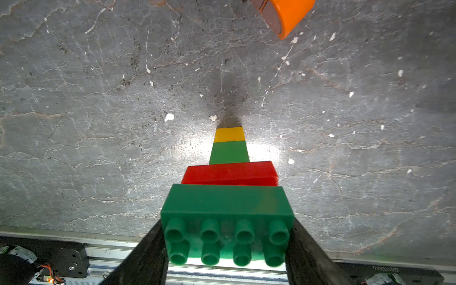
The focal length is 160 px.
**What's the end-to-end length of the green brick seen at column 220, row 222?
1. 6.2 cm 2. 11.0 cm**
1. 6.2 cm

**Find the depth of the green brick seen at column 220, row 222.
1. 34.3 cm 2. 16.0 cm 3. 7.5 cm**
3. 7.5 cm

